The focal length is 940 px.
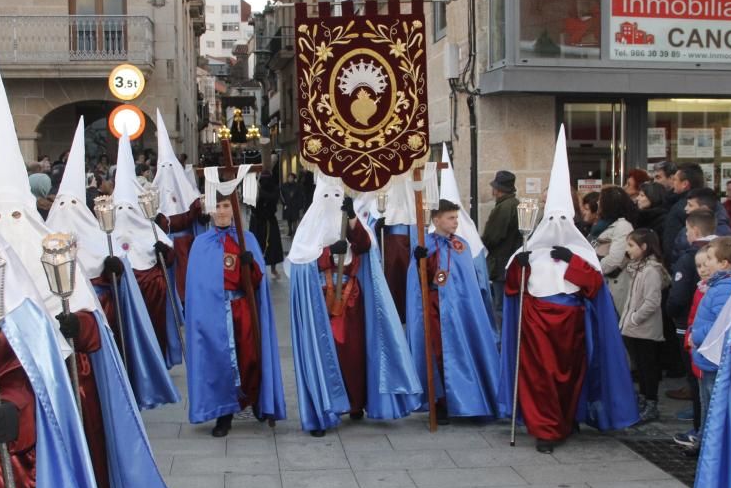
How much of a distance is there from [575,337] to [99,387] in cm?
351

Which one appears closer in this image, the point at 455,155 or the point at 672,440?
the point at 672,440

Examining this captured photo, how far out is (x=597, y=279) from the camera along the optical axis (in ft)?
21.7

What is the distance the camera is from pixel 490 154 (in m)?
12.7

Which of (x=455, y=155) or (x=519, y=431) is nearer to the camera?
(x=519, y=431)

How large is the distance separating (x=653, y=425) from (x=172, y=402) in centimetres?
380

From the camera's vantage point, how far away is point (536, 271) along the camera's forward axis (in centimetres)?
674

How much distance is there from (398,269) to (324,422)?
3.11 meters

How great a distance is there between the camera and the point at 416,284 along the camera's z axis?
302 inches

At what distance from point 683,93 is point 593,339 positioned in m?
6.79

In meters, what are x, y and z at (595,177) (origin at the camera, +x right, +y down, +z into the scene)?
(3.16, -0.91, 12.87)

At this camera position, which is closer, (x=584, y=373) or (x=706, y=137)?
(x=584, y=373)

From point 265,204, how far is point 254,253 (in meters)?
8.71

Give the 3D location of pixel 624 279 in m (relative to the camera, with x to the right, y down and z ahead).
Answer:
(2.19, 0.30, 7.92)

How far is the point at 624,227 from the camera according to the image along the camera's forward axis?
25.6 feet

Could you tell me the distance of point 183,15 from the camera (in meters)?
30.1

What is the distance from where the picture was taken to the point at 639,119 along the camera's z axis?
12.8m

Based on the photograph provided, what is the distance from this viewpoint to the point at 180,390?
28.8 feet

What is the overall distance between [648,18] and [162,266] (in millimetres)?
7406

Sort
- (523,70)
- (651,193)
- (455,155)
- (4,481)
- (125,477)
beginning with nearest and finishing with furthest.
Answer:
(4,481) → (125,477) → (651,193) → (523,70) → (455,155)

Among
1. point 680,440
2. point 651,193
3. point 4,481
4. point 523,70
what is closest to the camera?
point 4,481

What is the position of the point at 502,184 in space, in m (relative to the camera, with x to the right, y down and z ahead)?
(1.42, -0.62, 9.71)

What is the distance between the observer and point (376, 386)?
7.29m
